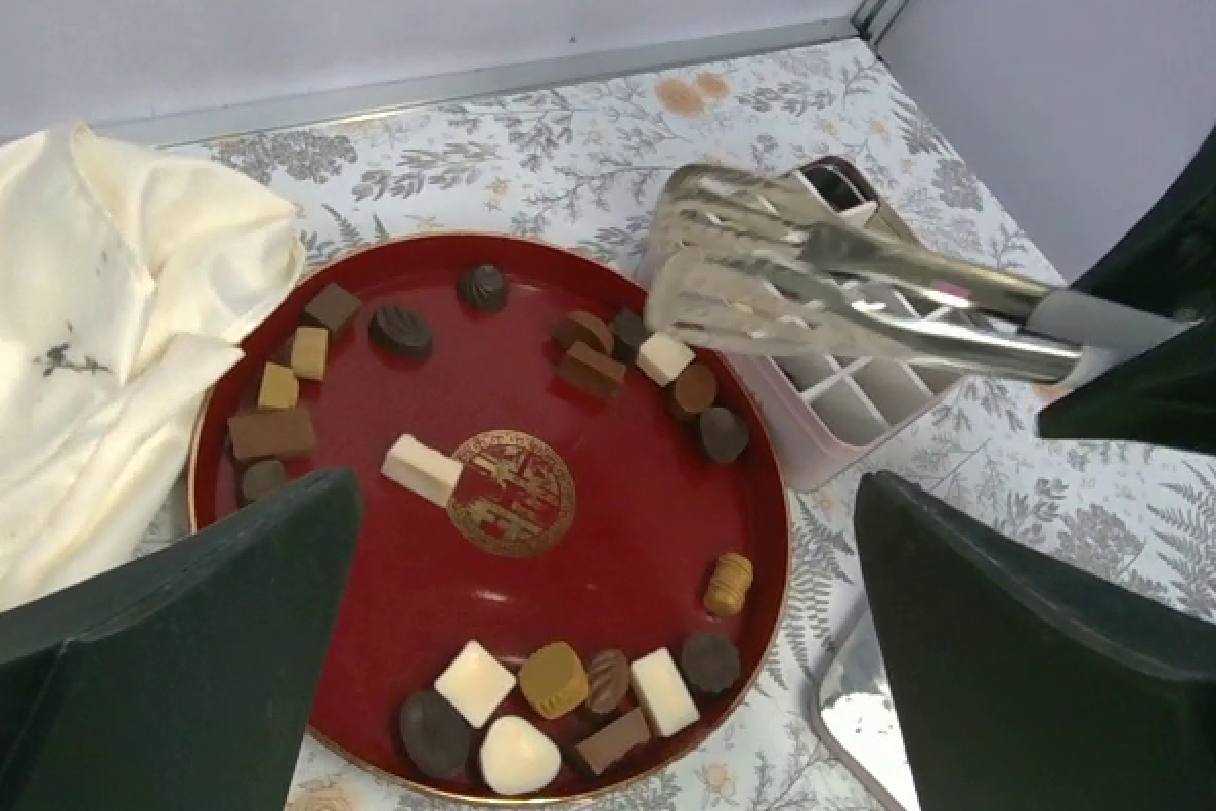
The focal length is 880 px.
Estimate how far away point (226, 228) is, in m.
0.42
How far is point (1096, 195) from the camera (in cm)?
76.9
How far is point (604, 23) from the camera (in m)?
0.66
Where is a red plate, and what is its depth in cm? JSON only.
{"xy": [594, 584], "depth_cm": 44.3}
